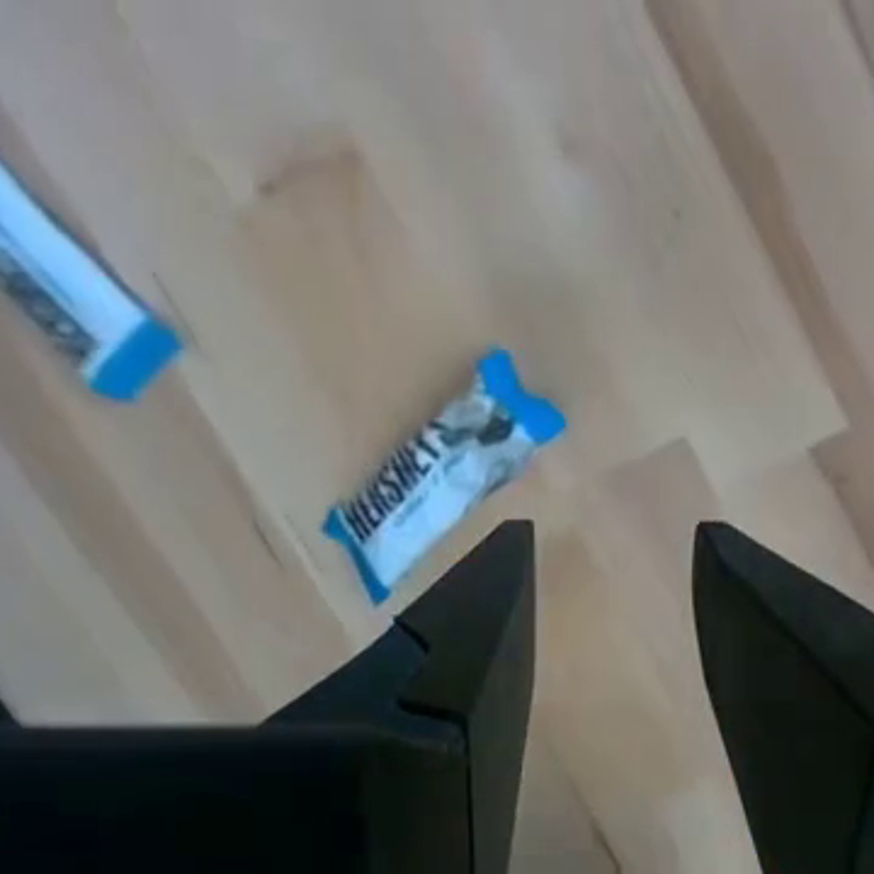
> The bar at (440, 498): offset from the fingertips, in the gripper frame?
4.7 centimeters left, 4.8 centimeters down, 12.3 centimeters forward
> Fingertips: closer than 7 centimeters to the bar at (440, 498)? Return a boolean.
false
